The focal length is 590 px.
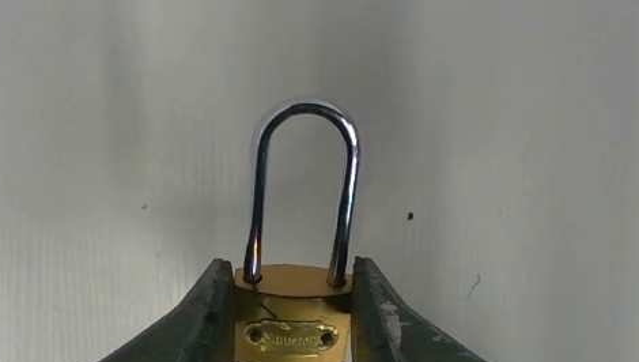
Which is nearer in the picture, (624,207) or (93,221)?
(93,221)

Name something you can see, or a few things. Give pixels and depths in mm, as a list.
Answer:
- lock (294, 332): 137 mm

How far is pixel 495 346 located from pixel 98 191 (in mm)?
259

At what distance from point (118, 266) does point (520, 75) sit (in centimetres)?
25.3

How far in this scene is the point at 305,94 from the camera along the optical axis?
30.8 centimetres

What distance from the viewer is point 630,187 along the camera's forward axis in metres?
0.403

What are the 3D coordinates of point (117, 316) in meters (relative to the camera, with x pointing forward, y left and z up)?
(0.283, 0.099, -0.067)

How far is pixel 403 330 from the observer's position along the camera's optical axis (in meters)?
0.100

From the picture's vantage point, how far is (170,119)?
28.4cm

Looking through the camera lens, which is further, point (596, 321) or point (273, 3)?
point (596, 321)

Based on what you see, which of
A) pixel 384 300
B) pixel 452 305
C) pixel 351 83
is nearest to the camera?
pixel 384 300

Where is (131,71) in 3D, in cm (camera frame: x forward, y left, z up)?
(27.4, 8.9, 5.1)

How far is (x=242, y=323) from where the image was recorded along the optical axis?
138 mm

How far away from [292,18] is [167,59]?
0.220ft

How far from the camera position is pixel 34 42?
258mm

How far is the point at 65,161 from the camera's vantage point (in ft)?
0.878

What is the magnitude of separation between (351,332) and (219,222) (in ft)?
0.552

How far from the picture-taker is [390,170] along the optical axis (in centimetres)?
33.2
